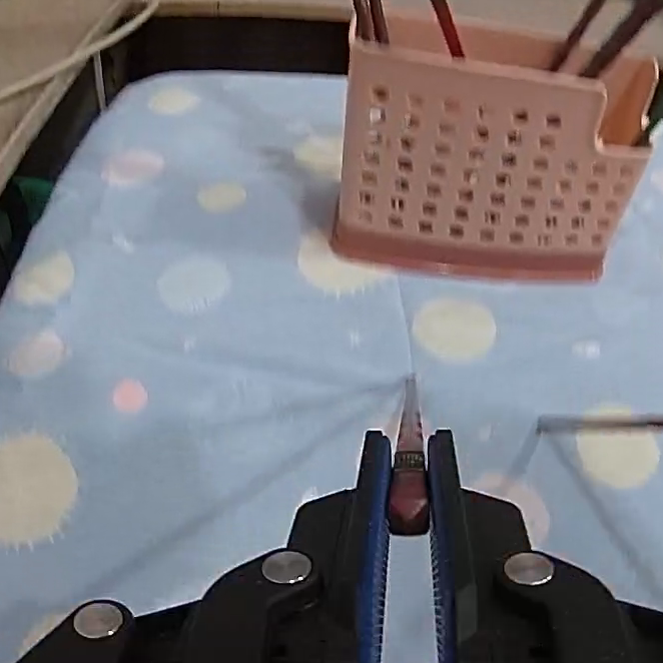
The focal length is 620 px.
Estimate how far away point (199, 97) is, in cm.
50.9
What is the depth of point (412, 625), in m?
0.246
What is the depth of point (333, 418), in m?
0.313
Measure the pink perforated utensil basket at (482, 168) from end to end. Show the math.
Actual size ~ 15.8 cm
Edges: (481, 277), (507, 30)
Size in the image = sqrt((507 - 481)**2 + (277 - 30)**2) = 248 px
